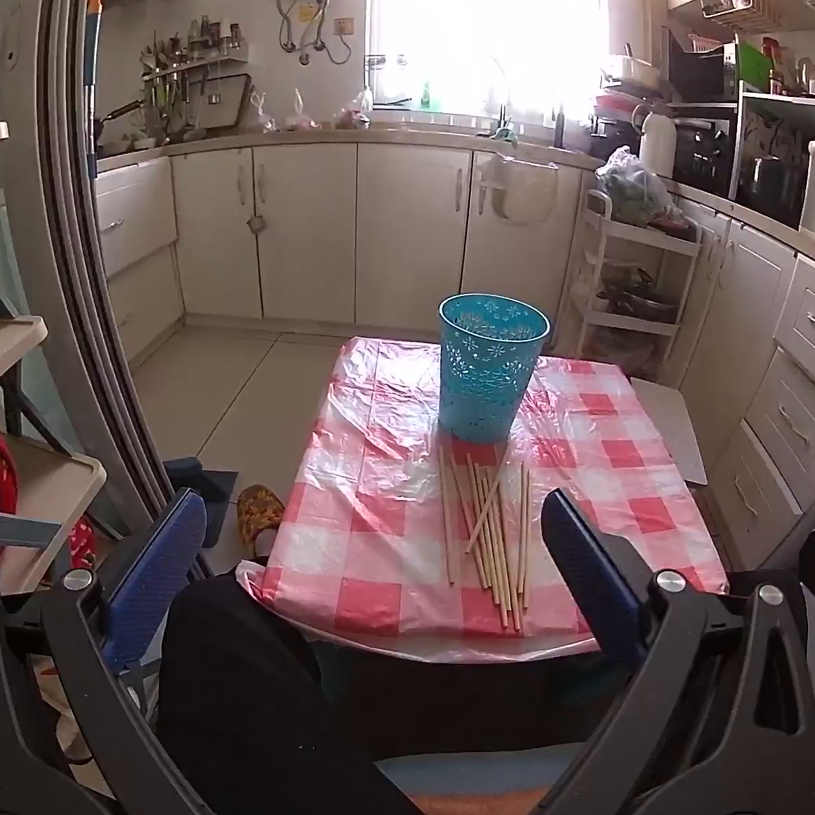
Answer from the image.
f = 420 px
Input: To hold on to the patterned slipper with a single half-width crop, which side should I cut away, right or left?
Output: right
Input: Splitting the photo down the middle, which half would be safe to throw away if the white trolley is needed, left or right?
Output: left
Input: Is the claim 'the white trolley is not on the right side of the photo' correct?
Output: no
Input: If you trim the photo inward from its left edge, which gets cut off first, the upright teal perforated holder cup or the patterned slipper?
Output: the patterned slipper
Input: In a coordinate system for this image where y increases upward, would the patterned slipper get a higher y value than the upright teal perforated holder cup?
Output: no
